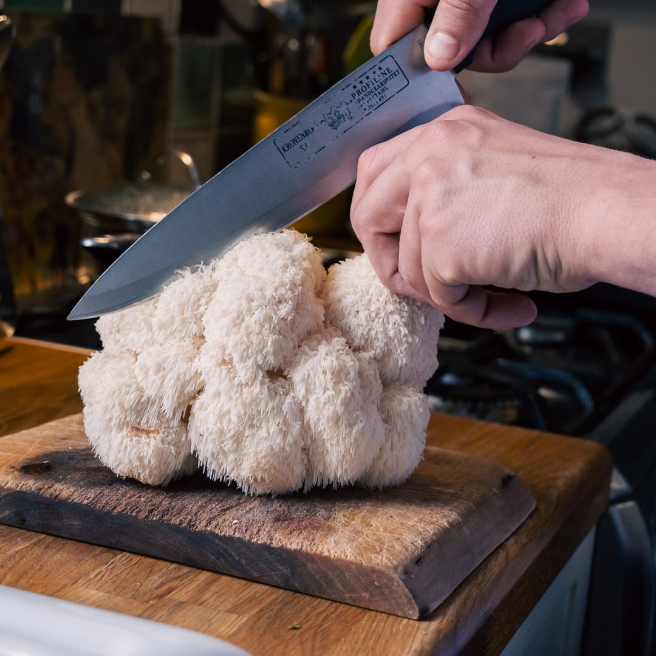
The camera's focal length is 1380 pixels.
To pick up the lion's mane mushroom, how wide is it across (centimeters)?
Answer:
16.0
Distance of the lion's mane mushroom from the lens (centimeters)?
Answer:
61.3
